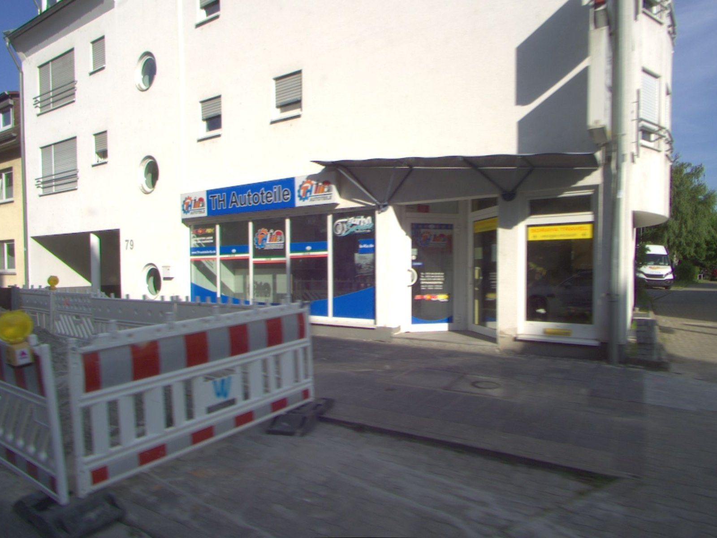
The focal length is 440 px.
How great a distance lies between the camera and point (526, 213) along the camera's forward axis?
701cm

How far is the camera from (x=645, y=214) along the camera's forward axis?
9.98 meters

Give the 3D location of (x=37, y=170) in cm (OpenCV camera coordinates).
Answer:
(-1148, -340, 1590)

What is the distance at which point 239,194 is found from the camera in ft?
33.2

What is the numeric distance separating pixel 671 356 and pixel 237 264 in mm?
10601

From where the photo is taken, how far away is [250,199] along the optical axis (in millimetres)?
9844

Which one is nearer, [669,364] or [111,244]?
[669,364]

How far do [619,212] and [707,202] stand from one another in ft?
140

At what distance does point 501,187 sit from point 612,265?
1987 millimetres

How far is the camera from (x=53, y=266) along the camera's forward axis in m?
17.0

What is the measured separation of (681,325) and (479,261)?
18.9ft

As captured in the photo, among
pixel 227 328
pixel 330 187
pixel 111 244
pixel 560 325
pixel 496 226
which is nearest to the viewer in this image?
pixel 227 328

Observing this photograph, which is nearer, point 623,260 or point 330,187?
point 623,260

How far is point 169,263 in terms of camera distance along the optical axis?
38.4 feet

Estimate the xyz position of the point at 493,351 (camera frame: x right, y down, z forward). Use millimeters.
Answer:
(2209, 1302, 7162)

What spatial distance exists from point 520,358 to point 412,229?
3095 mm

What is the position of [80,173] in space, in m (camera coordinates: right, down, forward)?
(-8.93, -2.94, 14.28)

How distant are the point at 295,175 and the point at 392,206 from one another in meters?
2.49

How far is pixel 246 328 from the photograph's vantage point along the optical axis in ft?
12.4

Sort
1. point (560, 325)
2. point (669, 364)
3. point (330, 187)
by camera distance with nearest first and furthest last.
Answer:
point (669, 364) → point (560, 325) → point (330, 187)

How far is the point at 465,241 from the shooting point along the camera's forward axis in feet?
29.0

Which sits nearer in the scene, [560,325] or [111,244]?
[560,325]

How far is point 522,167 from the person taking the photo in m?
6.91
